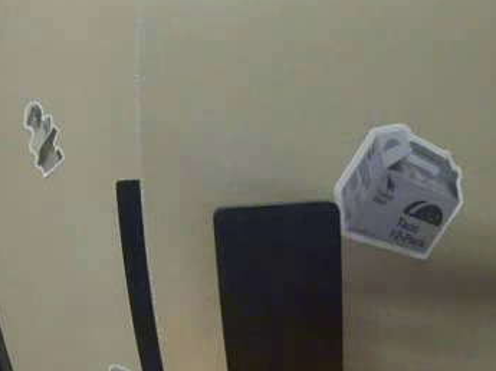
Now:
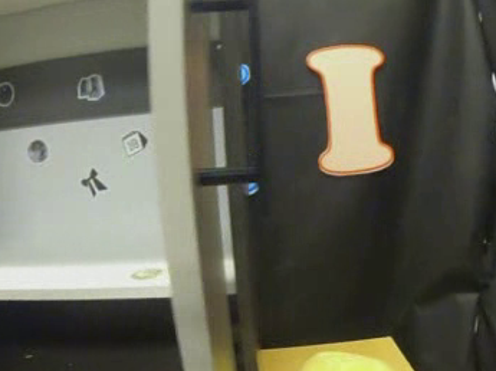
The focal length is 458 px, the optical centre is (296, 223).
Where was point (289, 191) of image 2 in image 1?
out of view
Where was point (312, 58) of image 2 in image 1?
out of view
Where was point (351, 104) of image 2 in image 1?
out of view
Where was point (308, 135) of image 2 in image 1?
out of view
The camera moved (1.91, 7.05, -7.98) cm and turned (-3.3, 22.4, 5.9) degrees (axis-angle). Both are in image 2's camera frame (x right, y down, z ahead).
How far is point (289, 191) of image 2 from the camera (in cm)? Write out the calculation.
Match in image 1: out of view, so can't triangulate
Estimated depth ≈ 89.9 cm
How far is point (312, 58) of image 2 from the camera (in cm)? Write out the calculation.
Match in image 1: out of view, so can't triangulate
Estimated depth ≈ 84.3 cm
